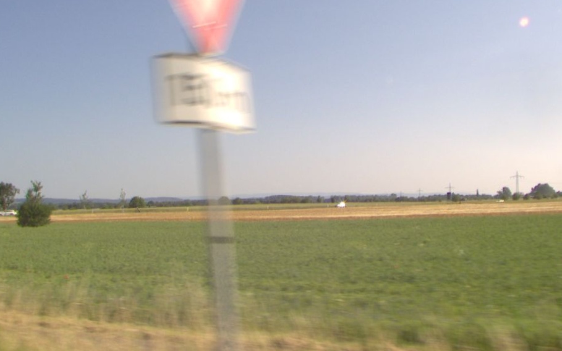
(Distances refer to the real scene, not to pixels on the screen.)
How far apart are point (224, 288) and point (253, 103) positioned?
49.7ft

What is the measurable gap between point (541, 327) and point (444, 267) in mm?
10261

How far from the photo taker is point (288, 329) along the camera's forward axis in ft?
38.0

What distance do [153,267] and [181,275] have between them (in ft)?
10.3

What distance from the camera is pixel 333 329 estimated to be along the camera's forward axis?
11347 mm

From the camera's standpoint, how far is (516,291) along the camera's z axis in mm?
14780

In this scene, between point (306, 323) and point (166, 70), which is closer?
point (166, 70)

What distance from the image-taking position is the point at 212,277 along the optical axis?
2051 centimetres

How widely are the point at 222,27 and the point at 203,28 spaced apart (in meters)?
0.14

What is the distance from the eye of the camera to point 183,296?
1413 cm

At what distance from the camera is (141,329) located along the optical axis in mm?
12462

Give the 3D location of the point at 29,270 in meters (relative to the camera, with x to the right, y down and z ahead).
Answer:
(-10.75, 3.93, 25.65)

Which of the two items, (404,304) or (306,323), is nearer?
(306,323)

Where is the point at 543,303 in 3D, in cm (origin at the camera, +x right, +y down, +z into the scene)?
(597, 279, 1372)

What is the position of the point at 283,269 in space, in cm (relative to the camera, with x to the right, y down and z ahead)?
(9, 316, 2118)

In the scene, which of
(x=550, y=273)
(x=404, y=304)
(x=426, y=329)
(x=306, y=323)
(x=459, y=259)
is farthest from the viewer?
(x=459, y=259)

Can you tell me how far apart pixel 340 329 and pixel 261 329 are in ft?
5.33

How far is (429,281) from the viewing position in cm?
1724

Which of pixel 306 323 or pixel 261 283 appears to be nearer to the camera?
pixel 306 323

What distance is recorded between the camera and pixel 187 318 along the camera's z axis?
44.3ft

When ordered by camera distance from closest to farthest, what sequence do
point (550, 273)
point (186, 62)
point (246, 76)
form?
point (186, 62), point (246, 76), point (550, 273)

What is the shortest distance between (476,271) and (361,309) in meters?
7.94

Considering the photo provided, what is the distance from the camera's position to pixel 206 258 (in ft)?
87.2
